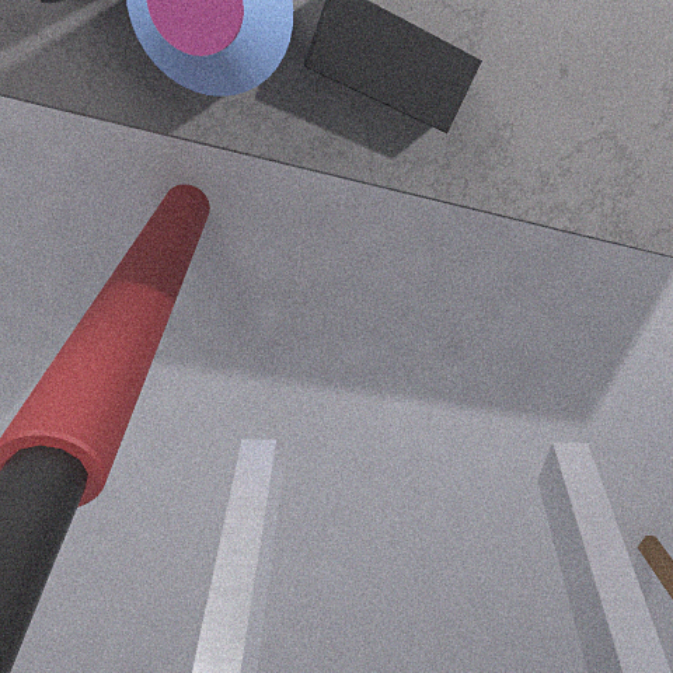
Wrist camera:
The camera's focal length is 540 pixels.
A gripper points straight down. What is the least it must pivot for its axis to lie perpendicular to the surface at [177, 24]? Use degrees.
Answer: 0
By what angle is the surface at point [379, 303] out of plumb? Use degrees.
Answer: 90
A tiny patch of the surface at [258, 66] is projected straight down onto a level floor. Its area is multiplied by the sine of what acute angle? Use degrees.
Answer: 31
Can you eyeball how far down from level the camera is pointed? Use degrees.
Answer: 60
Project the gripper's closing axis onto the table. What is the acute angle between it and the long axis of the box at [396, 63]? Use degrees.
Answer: 24
